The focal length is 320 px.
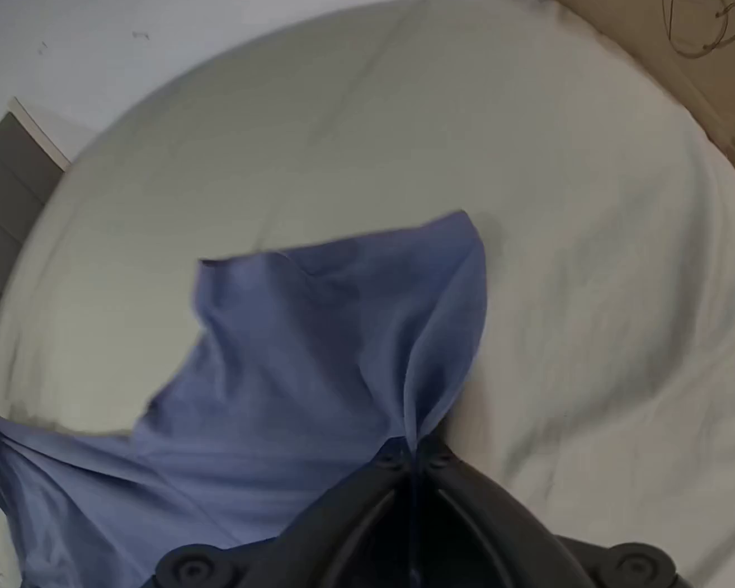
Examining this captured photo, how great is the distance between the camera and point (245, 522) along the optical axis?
0.381 feet

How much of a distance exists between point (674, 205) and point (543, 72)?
0.181m

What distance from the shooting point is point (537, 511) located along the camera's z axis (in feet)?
0.298

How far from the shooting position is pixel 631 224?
0.133 metres

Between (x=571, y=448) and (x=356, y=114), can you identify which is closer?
(x=571, y=448)

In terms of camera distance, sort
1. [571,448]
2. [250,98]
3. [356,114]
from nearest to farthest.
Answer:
1. [571,448]
2. [356,114]
3. [250,98]

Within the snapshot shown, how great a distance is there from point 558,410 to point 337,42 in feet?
1.588

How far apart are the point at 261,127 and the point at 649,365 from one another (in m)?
0.338

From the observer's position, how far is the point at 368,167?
19.7 centimetres

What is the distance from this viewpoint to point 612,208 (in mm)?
140

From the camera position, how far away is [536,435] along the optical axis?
105 millimetres

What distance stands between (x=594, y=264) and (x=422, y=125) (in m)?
0.151

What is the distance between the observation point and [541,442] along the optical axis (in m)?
0.103

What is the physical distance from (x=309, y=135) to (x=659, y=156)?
27.0 centimetres

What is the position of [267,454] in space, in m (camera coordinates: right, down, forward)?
(-0.048, 0.072, 0.129)

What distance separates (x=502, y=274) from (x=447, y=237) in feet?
0.106

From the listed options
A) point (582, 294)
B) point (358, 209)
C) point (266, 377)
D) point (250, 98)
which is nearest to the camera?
point (582, 294)

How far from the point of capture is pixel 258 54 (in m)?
0.435

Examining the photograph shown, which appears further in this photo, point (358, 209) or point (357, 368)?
point (358, 209)

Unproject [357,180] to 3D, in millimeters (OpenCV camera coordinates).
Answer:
(-7, -71, 193)

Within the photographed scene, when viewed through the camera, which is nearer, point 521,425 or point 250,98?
point 521,425

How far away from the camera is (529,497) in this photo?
0.094 meters

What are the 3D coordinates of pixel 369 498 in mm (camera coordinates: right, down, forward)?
(-1, 52, 70)
